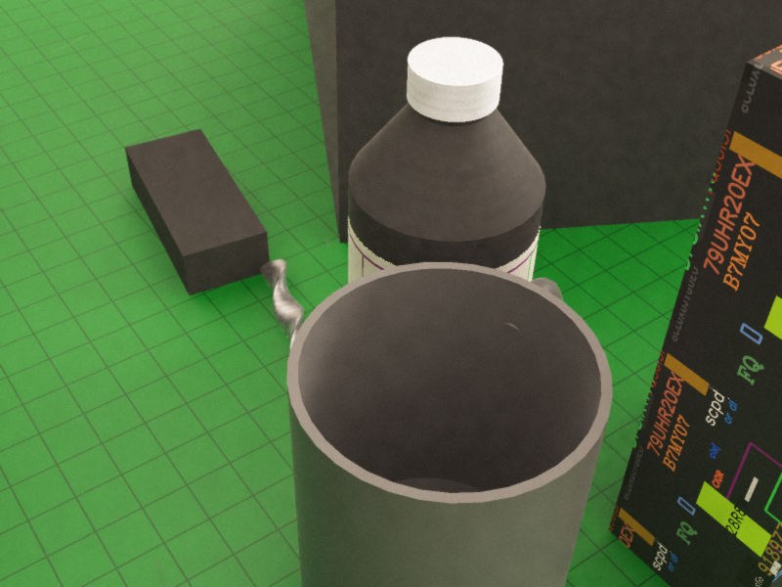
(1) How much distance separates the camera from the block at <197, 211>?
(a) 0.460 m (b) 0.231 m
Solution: a
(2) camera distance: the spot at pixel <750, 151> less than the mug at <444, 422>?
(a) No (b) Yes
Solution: b
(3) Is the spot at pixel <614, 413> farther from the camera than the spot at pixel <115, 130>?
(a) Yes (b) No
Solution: b
